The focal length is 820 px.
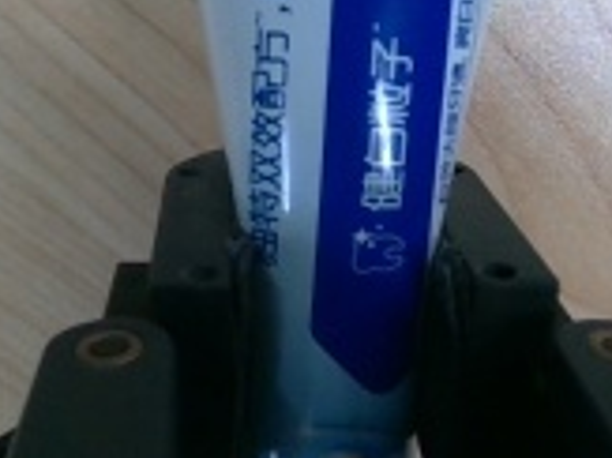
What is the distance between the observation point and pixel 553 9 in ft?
0.430

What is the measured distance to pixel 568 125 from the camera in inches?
5.43

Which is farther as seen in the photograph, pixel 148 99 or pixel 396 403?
pixel 148 99

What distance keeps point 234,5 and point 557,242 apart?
9.1 centimetres

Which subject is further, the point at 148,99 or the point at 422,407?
the point at 148,99

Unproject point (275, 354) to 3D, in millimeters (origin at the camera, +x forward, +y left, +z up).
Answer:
(82, 3, -12)

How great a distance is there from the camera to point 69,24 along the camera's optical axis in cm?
13.2

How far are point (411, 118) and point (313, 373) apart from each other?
2.7cm

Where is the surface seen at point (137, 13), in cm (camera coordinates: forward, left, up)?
(13.1, 2.8, 3.6)

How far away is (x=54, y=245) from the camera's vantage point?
0.146 metres

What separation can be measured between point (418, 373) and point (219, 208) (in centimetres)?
2.7

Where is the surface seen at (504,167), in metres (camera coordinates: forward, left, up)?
(0.140, -0.033, 0.011)

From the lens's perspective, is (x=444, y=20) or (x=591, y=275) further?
(x=591, y=275)

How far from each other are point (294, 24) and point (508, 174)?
0.079 meters

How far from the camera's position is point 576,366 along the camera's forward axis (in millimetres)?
71

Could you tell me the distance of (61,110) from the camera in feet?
0.450

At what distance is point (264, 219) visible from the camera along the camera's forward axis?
7.9 cm

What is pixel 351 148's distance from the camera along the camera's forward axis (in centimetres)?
7.4

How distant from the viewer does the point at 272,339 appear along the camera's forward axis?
0.082 metres
